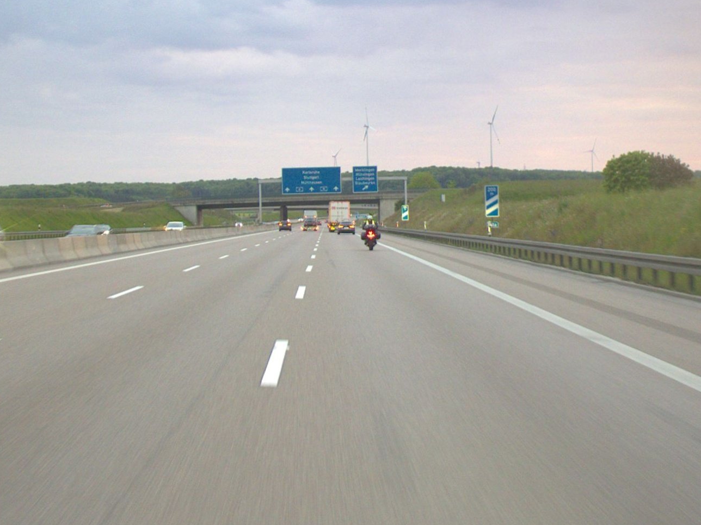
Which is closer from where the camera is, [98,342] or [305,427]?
[305,427]

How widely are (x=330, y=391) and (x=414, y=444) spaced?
362cm

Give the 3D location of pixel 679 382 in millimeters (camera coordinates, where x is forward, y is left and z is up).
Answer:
(16639, -2925, -1059)

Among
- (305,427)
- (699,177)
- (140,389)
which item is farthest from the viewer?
(699,177)

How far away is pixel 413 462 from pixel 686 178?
56.2m

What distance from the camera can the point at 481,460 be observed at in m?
11.3

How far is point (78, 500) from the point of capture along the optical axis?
31.8 ft

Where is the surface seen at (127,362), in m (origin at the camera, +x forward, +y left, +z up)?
(18.69, 2.24, -0.99)

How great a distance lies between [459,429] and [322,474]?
244cm

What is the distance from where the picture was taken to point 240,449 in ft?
38.8

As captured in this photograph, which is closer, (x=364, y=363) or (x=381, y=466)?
(x=381, y=466)

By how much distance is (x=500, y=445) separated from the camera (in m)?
12.1

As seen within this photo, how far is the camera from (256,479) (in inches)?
412

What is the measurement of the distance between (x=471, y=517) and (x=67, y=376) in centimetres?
830

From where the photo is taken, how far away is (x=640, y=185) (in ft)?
246

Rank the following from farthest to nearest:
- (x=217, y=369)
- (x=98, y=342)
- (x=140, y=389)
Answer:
1. (x=98, y=342)
2. (x=217, y=369)
3. (x=140, y=389)

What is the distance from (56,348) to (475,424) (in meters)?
8.19

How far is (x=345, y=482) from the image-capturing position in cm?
1043

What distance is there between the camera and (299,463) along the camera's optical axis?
440 inches

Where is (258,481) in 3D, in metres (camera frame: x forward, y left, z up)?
(10.48, 0.51, -1.22)

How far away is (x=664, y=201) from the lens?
6418 cm

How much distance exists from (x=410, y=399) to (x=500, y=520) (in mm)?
5965

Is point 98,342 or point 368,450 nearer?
point 368,450
